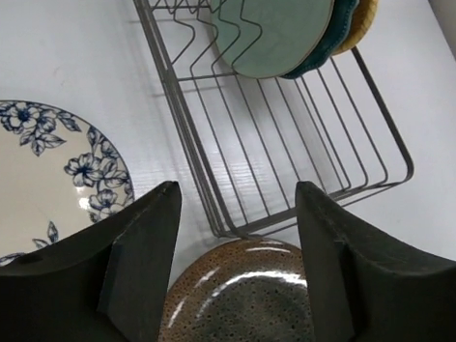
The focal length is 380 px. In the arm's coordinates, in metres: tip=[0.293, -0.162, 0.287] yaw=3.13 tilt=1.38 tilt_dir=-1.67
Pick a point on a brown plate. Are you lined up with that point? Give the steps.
Brown plate: pixel (236, 317)
Where the gripper would land, going straight down: (133, 277)
Gap right in the image ≈ 0.108 m
Gap up in the image ≈ -0.033 m
Image right, in the arm's axes = (cos(yaw), sin(yaw)) = (cos(3.13), sin(3.13)) = (-1.000, 0.012)
Image up, in the arm's axes = (-sin(yaw), cos(yaw)) = (-0.012, -1.000)
Move = gap right · image right + gap up · image up = 0.108 · (-1.000, 0.012) + (-0.033) · (-0.012, -1.000) = (-0.108, 0.034) m
Goal = tip + move = (0.293, -0.162) + (-0.108, 0.034) = (0.185, -0.128) m
Length of the move = √((-0.108)² + 0.034²) = 0.113 m
Lined up (within 0.02 m)? 0.113 ≥ 0.02, so no
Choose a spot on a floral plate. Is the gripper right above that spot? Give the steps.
Floral plate: pixel (30, 174)
Where the gripper would land, going straight down: (133, 277)
Gap right in the image ≈ -0.111 m
Gap up in the image ≈ 0.089 m
Image right, in the arm's axes = (cos(yaw), sin(yaw)) = (cos(3.13), sin(3.13)) = (-1.000, 0.012)
Image up, in the arm's axes = (-sin(yaw), cos(yaw)) = (-0.012, -1.000)
Move = gap right · image right + gap up · image up = -0.111 · (-1.000, 0.012) + 0.089 · (-0.012, -1.000) = (0.110, -0.090) m
Goal = tip + move = (0.293, -0.162) + (0.110, -0.090) = (0.403, -0.252) m
Length of the move = √(0.110² + (-0.090)²) = 0.142 m
Lined up (within 0.02 m)? 0.142 ≥ 0.02, so no
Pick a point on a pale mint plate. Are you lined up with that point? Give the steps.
Pale mint plate: pixel (272, 0)
Where the gripper would land, going straight down: (133, 277)
Gap right in the image ≈ 0.102 m
Gap up in the image ≈ 0.306 m
Image right, in the arm's axes = (cos(yaw), sin(yaw)) = (cos(3.13), sin(3.13)) = (-1.000, 0.012)
Image up, in the arm's axes = (-sin(yaw), cos(yaw)) = (-0.012, -1.000)
Move = gap right · image right + gap up · image up = 0.102 · (-1.000, 0.012) + 0.306 · (-0.012, -1.000) = (-0.106, -0.305) m
Goal = tip + move = (0.293, -0.162) + (-0.106, -0.305) = (0.187, -0.467) m
Length of the move = √((-0.106)² + (-0.305)²) = 0.323 m
Lined up (within 0.02 m)? 0.323 ≥ 0.02, so no
